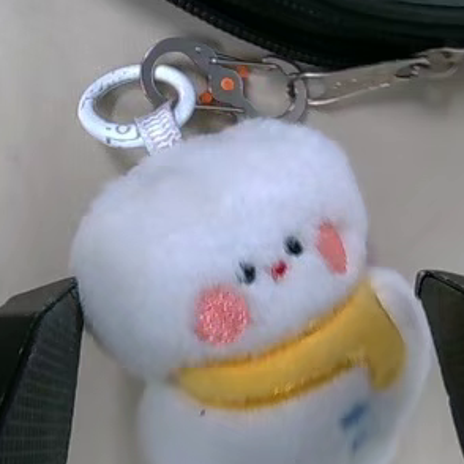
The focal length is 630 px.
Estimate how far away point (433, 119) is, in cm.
13.3
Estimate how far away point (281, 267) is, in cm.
9.3
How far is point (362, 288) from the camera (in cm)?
10.2
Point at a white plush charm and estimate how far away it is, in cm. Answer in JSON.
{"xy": [280, 352], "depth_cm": 9.7}
